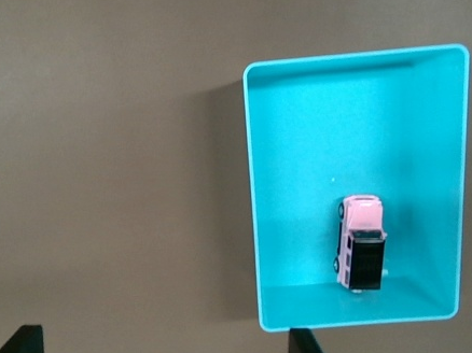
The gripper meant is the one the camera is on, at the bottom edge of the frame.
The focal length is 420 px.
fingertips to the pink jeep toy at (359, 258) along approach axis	37 cm
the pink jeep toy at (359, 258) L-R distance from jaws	23 cm right
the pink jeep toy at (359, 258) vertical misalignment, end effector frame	8 cm down
